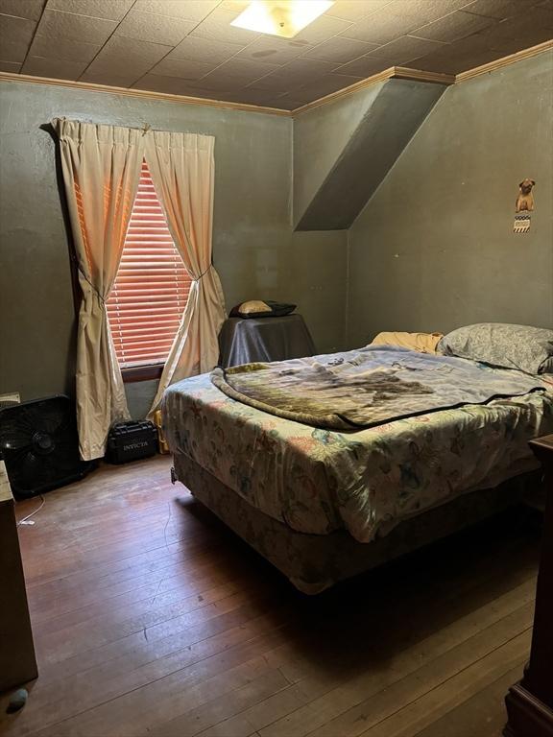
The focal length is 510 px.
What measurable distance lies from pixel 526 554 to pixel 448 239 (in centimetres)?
224

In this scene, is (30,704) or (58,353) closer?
(30,704)

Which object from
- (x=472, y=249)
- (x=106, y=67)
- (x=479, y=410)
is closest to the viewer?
(x=479, y=410)

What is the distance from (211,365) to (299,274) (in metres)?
1.15

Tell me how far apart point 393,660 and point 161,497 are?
174 centimetres

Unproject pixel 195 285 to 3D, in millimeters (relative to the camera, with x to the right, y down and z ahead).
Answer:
(-626, -640, 3910)

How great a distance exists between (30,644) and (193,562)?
0.81 m

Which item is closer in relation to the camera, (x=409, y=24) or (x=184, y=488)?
(x=409, y=24)

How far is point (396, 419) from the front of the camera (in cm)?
210

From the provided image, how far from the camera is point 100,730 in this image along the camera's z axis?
157 cm

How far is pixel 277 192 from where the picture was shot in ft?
13.9

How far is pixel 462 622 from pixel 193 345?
8.74 feet

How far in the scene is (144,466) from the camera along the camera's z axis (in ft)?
11.8

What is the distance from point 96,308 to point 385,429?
2.34 metres

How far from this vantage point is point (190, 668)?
1796 millimetres

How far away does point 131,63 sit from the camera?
297 centimetres

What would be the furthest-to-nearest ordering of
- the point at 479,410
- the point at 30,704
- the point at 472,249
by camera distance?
the point at 472,249, the point at 479,410, the point at 30,704

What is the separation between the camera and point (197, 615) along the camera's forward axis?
2.06 metres

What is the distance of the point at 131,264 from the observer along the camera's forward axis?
3.73 metres

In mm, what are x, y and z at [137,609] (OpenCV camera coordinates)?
(-576, 1002, 2104)

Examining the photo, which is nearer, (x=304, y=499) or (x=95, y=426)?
(x=304, y=499)

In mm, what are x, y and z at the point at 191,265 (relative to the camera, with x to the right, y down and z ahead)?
(-647, -786, 3863)

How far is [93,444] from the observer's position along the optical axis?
3.47 m
